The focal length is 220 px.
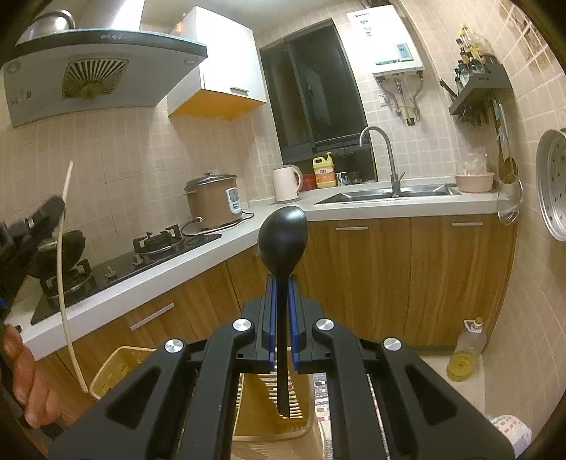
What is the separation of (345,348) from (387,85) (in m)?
1.472

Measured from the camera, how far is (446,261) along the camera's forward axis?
2.303ft

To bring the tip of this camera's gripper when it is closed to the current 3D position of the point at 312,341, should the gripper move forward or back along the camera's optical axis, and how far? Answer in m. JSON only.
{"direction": "back", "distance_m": 0.045}

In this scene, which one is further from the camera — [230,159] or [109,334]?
[230,159]

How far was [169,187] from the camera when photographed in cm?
107.2

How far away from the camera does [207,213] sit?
3.145ft

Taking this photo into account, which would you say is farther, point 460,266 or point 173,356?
point 460,266

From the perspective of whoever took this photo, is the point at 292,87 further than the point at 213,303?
Yes

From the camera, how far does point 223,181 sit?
97.2 centimetres

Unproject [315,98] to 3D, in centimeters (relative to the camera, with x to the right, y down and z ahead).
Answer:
(24.5, -97.8, 138.3)

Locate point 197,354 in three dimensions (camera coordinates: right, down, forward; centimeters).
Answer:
(-3.4, 4.9, 7.2)

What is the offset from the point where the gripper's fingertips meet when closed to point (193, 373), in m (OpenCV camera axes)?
(-0.037, 0.021, -0.060)

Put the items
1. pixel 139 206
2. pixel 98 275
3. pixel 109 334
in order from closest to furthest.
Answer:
pixel 109 334
pixel 98 275
pixel 139 206

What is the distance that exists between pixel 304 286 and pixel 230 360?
110.6 centimetres

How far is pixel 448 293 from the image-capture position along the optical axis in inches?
28.53

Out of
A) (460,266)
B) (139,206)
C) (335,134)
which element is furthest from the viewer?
(335,134)

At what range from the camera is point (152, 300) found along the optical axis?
0.463m

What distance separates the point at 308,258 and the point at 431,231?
592mm

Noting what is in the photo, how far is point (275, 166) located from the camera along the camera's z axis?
1.566 m

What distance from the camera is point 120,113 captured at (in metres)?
0.780

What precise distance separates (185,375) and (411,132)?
146.1 centimetres

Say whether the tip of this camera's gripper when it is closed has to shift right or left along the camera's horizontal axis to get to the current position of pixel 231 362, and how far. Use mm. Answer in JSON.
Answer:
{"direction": "left", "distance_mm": 19}

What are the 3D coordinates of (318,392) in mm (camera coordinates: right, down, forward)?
(46, 206, 219)

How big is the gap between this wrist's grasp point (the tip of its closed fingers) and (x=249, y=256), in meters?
0.665

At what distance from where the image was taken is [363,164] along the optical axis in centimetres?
134.7

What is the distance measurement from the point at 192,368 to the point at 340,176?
4.972 feet

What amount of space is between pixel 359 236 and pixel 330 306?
43.1 centimetres
